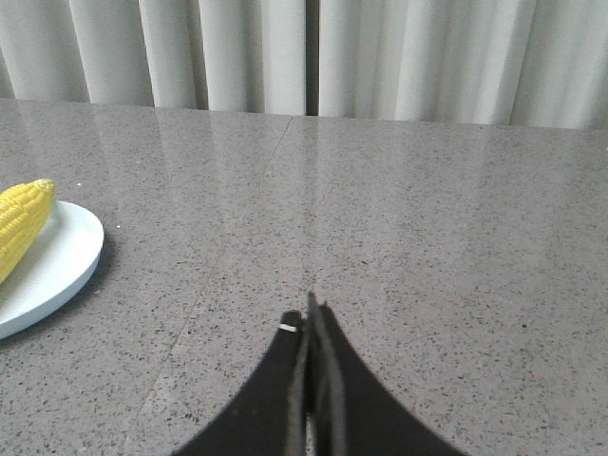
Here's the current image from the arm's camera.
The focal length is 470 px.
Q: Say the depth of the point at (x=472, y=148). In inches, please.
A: 23.6
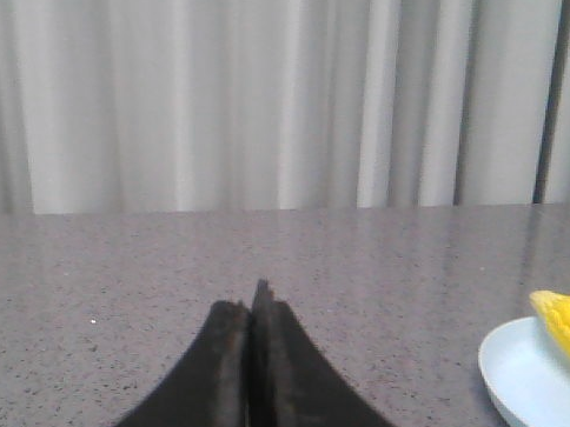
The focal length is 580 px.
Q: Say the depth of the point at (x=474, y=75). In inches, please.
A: 30.5
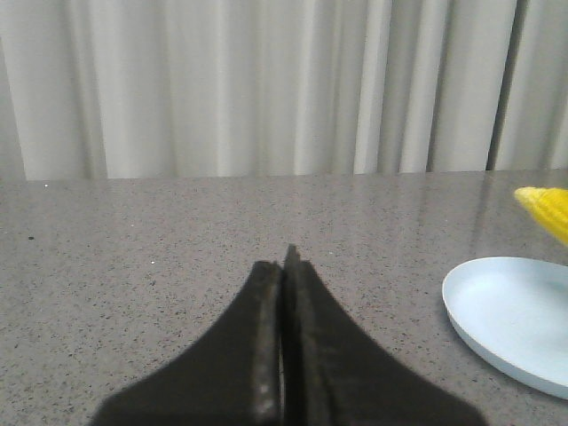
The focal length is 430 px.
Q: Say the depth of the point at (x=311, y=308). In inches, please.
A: 3.6
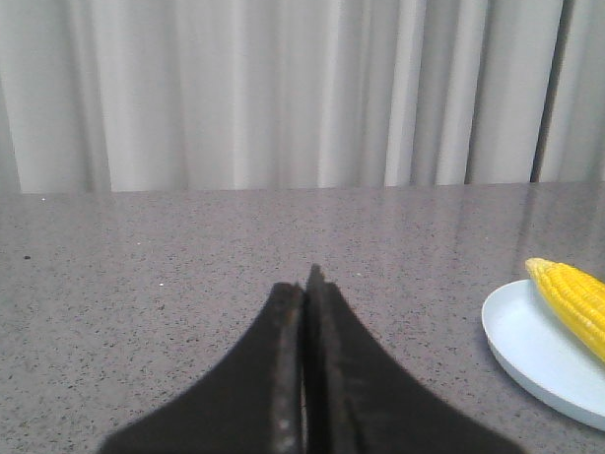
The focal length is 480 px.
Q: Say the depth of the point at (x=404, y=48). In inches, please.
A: 27.4
